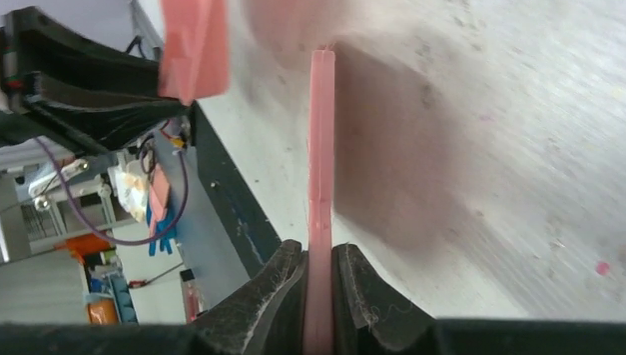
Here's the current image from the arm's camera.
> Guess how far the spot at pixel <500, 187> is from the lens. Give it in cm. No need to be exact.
17 cm
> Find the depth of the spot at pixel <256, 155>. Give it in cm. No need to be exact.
43 cm
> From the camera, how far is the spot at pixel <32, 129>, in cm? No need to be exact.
33 cm
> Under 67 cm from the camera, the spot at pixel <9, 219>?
no
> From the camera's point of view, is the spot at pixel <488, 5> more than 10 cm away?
yes
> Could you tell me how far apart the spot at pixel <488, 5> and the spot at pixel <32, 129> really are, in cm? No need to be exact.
32 cm
